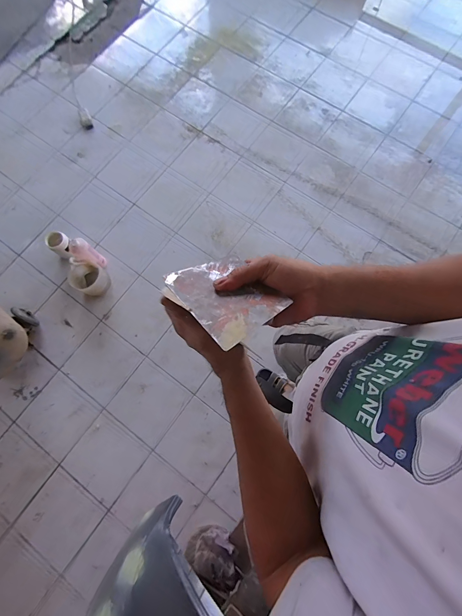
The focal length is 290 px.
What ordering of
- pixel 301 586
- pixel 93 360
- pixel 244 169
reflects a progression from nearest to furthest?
pixel 301 586 < pixel 93 360 < pixel 244 169

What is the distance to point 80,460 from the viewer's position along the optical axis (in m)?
1.31

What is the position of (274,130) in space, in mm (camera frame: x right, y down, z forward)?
(248, -1023, 1694)

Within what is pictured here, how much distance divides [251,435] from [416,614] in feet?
0.69

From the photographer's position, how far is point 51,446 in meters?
1.32

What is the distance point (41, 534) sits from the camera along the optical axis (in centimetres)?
124.9

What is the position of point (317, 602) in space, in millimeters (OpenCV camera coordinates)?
(68, 233, 233)

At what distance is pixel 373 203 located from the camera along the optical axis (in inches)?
61.22

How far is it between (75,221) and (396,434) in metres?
1.76

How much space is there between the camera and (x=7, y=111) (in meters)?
1.76

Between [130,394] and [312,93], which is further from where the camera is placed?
[312,93]

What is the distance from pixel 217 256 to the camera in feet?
5.04

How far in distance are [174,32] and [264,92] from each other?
2.480 ft

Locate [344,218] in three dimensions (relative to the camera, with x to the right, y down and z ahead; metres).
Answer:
(0.593, -0.470, 1.542)

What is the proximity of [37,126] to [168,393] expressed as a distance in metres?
1.72

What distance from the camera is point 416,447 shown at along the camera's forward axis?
21.5 centimetres

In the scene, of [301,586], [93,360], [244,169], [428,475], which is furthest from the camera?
[244,169]

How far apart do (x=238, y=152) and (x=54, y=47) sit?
1461 mm

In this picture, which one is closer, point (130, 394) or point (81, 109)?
point (130, 394)

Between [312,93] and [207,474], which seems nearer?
[207,474]

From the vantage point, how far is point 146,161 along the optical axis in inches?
65.23

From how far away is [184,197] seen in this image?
63.41 inches

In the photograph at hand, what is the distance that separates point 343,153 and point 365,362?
1.67m
